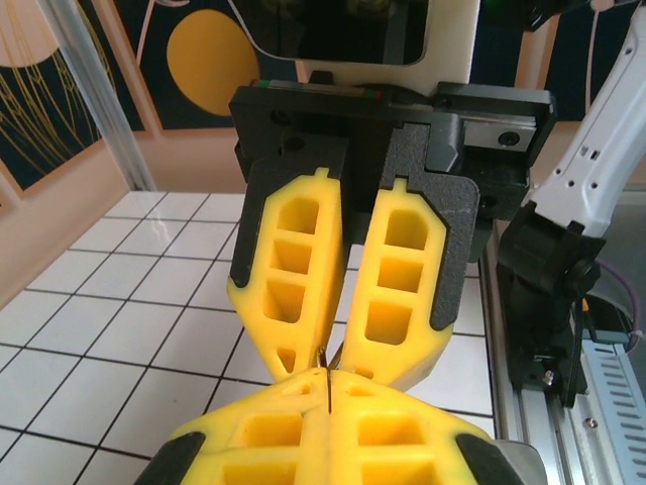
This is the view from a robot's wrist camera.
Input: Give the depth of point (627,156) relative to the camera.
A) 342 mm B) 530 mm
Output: A
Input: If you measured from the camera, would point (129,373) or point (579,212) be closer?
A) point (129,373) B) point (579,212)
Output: B
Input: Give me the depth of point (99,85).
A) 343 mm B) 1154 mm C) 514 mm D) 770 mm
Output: D
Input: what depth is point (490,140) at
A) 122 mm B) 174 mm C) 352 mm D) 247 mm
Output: A
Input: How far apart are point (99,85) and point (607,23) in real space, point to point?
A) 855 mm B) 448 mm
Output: A
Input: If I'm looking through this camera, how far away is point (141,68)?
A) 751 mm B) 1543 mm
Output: A
